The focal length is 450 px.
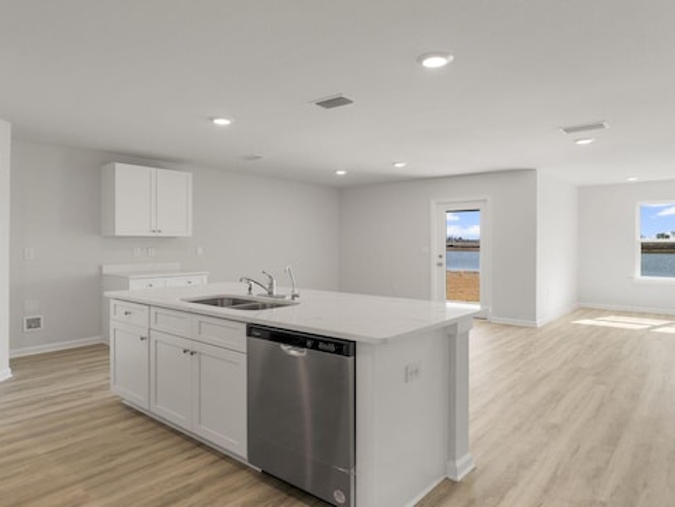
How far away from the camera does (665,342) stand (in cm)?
549

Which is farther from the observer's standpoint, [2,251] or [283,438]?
[2,251]

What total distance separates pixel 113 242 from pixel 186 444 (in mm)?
3530

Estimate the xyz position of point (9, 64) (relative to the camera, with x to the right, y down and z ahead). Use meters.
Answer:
(-2.00, -1.15, 2.72)

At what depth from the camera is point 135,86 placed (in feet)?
10.2

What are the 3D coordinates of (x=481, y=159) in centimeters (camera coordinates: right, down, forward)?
(186, -121, 583)

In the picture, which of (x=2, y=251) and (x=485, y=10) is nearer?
(x=485, y=10)

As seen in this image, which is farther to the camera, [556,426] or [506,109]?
[506,109]

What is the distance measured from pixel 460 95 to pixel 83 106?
115 inches

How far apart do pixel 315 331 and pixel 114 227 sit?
4031 millimetres

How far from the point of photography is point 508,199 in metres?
6.73

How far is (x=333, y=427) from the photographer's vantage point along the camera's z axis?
1.99 m

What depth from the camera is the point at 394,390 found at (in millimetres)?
2030

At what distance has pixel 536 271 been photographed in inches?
255

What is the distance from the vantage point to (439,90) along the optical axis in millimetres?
3183

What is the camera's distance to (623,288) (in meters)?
8.01

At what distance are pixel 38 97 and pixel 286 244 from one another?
4796 mm

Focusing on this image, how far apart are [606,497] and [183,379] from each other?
2.37m

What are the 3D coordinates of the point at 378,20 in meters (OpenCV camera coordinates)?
(0.20, -1.13, 2.18)

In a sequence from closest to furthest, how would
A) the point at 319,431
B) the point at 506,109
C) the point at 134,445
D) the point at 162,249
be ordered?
1. the point at 319,431
2. the point at 134,445
3. the point at 506,109
4. the point at 162,249

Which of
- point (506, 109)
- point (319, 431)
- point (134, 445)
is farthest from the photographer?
point (506, 109)

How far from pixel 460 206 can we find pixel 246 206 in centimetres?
347

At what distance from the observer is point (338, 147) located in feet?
16.6
